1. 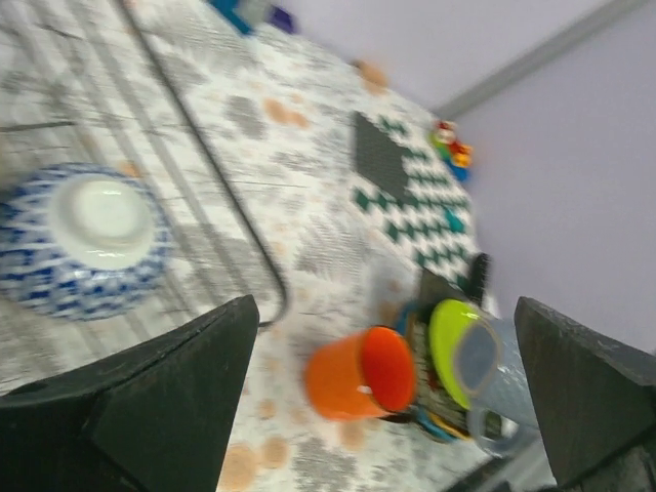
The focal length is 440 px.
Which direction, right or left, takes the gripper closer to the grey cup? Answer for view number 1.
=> Right
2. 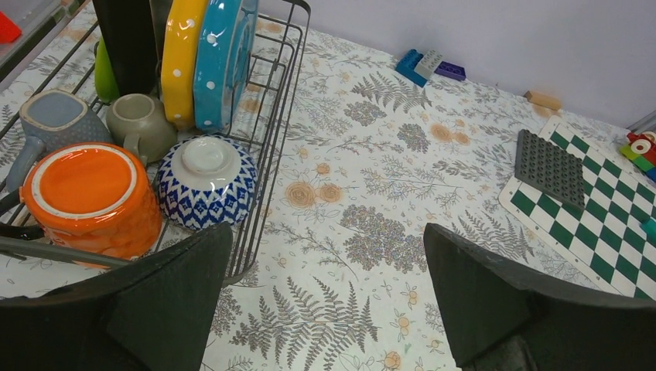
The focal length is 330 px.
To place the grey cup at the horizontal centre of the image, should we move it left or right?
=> Right
